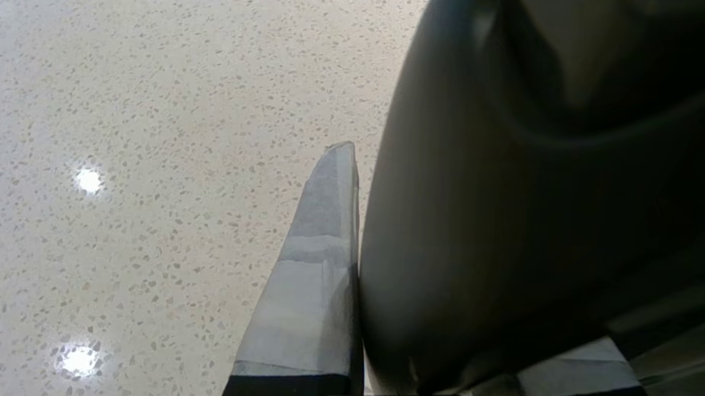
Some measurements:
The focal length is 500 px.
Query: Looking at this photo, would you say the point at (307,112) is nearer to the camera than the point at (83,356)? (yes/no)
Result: No.
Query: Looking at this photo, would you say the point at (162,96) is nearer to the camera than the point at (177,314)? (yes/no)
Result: No.
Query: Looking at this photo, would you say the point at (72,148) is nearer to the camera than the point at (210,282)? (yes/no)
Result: No.
